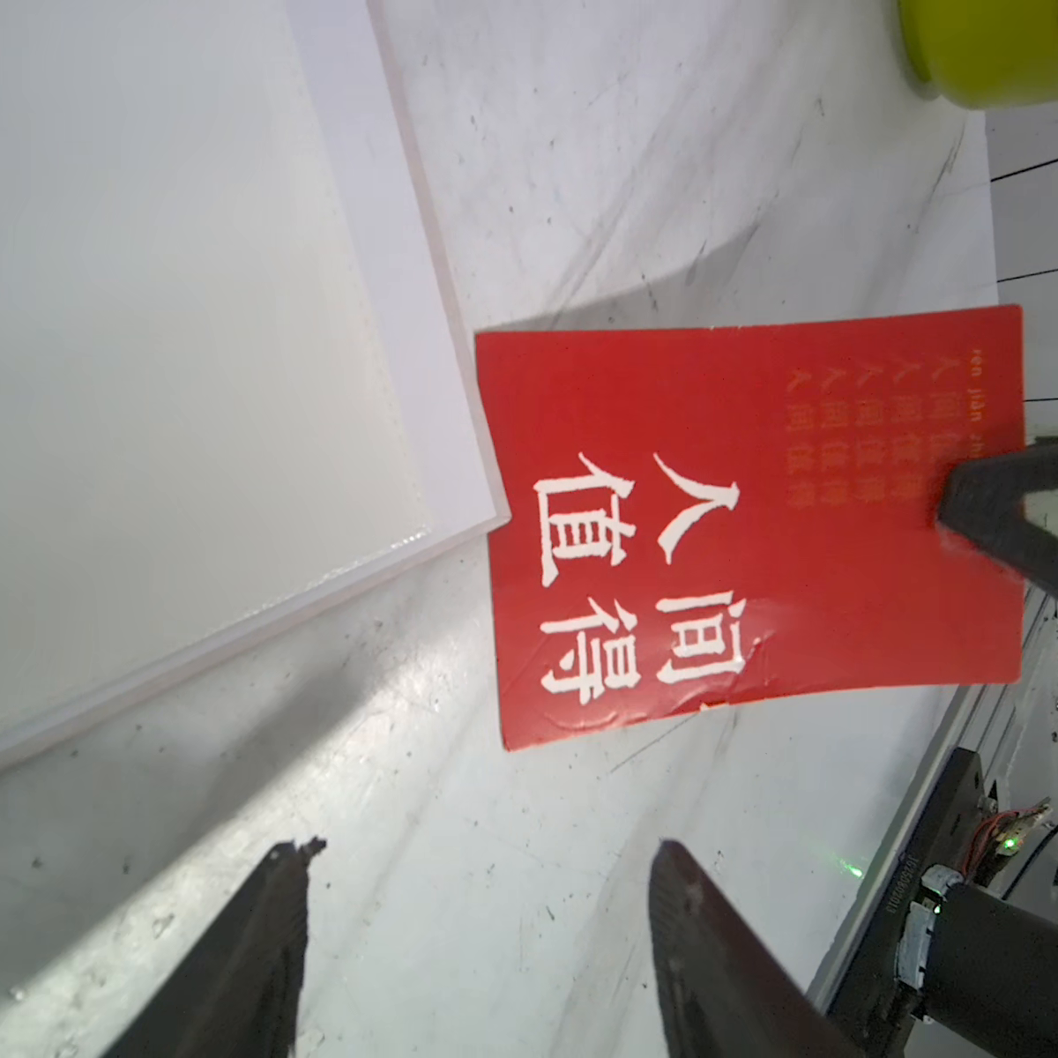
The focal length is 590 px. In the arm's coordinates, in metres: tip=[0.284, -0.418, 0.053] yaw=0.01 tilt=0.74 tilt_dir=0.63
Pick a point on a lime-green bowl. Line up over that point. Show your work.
Lime-green bowl: pixel (998, 53)
Going straight down, the gripper lands at: (359, 783)
Error right in the picture ≈ 0.242 m
Error up in the picture ≈ 0.205 m
Picture right, in the arm's axes = (cos(yaw), sin(yaw)) = (cos(0.01), sin(0.01)) = (1.000, 0.010)
Picture up, in the arm's axes = (-sin(yaw), cos(yaw)) = (-0.010, 1.000)
Move = error right × picture right + error up × picture up = 0.242 × (1.000, 0.010) + 0.205 × (-0.010, 1.000) = (0.240, 0.207) m
New position = tip + move = (0.284, -0.418) + (0.240, 0.207) = (0.524, -0.211) m
Distance to move = √(0.240² + 0.207²) = 0.317 m
Lined up to begin with (within 0.02 m)? 0.317 ≥ 0.02, so no
